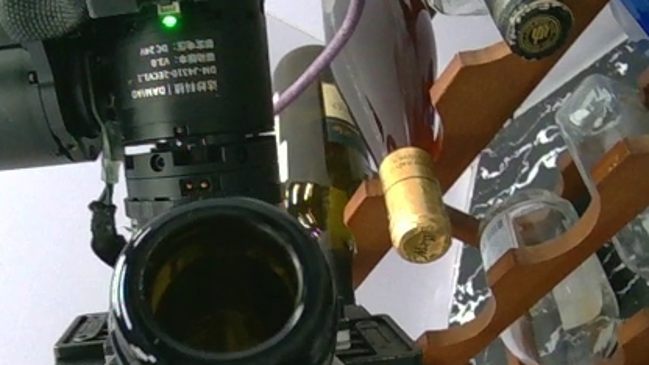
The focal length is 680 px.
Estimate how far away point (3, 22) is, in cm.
21.7
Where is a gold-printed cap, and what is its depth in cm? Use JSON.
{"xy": [412, 192], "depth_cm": 33.9}
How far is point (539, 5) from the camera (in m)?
0.292
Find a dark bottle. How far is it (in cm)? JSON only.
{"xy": [384, 64], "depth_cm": 41.0}
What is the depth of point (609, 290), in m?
0.520
